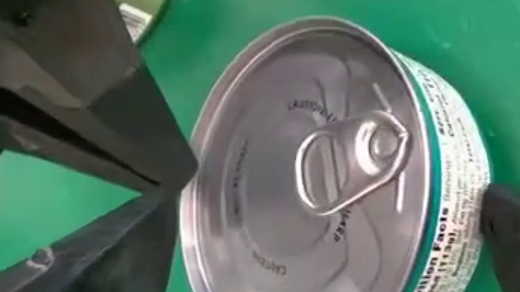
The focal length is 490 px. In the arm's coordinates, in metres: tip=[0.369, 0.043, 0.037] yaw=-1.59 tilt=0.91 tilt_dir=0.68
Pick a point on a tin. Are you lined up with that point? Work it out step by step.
Tin: pixel (312, 191)
Spot straight below the gripper: (347, 209)
Gap right in the picture ≈ -0.010 m
Gap up in the picture ≈ 0.006 m
Picture right, in the arm's axes = (cos(yaw), sin(yaw)) = (cos(-1.59), sin(-1.59)) = (-0.019, -1.000)
Picture up, in the arm's axes = (-sin(yaw), cos(yaw)) = (1.000, -0.019)
Move = gap right · picture right + gap up · picture up = -0.010 · (-0.019, -1.000) + 0.006 · (1.000, -0.019) = (0.006, 0.010) m
New position = tip + move = (0.369, 0.043) + (0.006, 0.010) = (0.375, 0.053) m
Distance to move = √(0.006² + 0.010²) = 0.012 m
Lined up (within 0.02 m)? 0.012 < 0.02, so yes
